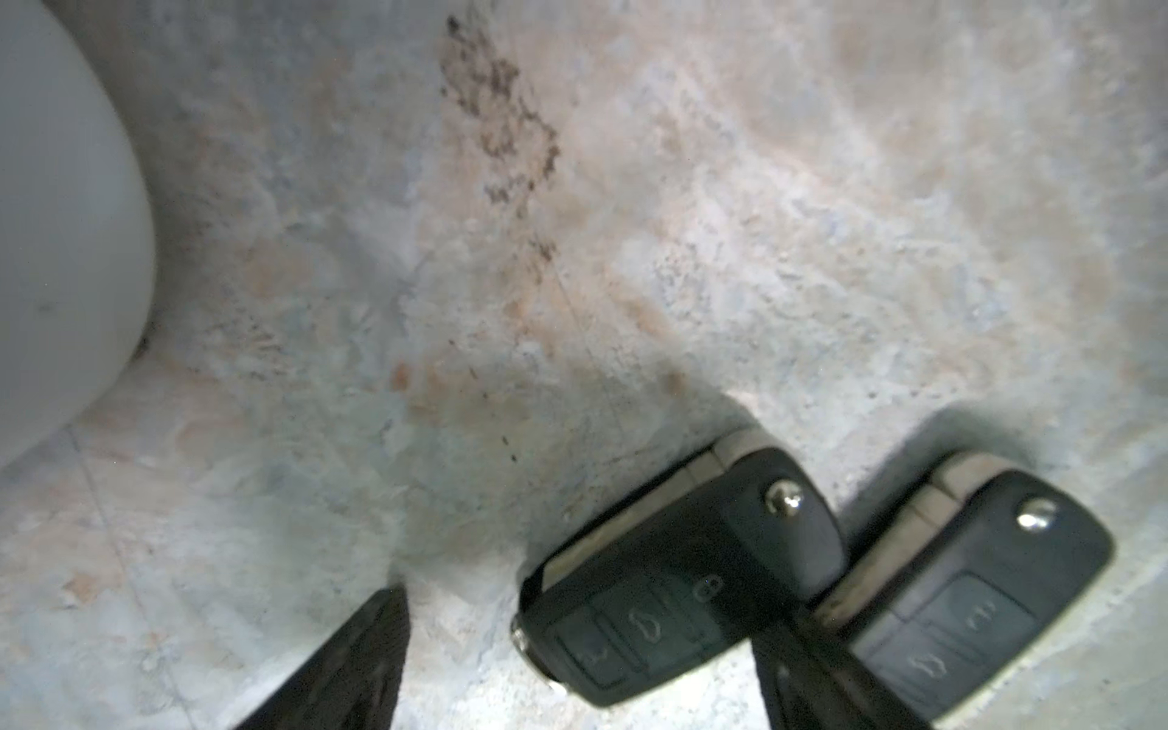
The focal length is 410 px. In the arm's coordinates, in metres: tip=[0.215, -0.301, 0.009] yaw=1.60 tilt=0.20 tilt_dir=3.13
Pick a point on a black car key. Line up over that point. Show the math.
Black car key: at (683, 571)
Spot straight below the gripper: (577, 601)
Gap right in the picture ≈ 0.021 m
Gap up in the picture ≈ 0.017 m
Picture right, in the arm's axes = (cos(yaw), sin(yaw)) = (cos(1.60), sin(1.60)) = (-0.029, 1.000)
Picture up, in the arm's axes = (-sin(yaw), cos(yaw)) = (-1.000, -0.029)
Move = gap right · picture right + gap up · picture up = 0.021 · (-0.029, 1.000) + 0.017 · (-1.000, -0.029) = (-0.018, 0.021) m
Goal = tip + move = (0.215, -0.301) + (-0.018, 0.021) = (0.197, -0.280) m
Length of the move = √((-0.018)² + 0.021²) = 0.028 m
Already lined up (within 0.02 m)? 0.028 ≥ 0.02, so no
